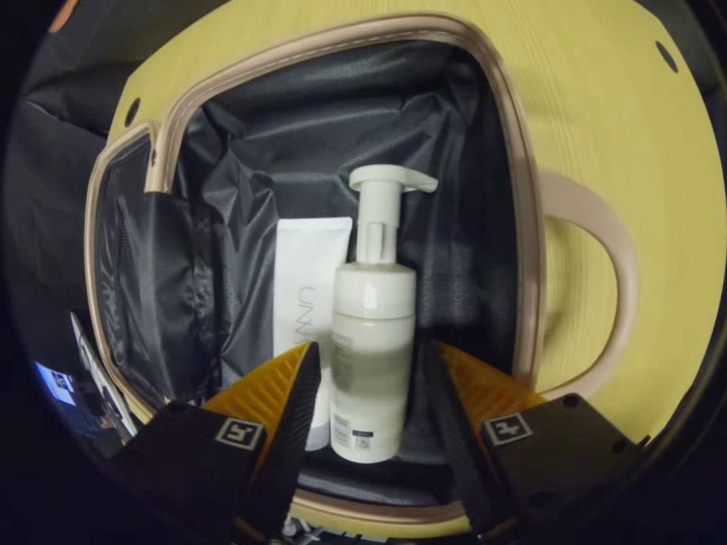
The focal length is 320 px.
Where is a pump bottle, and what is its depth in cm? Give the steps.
Pixel: (371, 348)
Endpoints: (332, 308), (415, 319)
Span in pixels = sqrt((415 - 332)^2 + (319 - 308)^2) = 84 px
Real span ≈ 3.7 cm
Distance from the camera = focal length * real span / span in pixels = 320 * 3.7 / 84 = 14.1 cm
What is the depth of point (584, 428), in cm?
5.7
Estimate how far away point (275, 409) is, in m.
0.08
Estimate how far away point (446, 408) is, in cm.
9.2
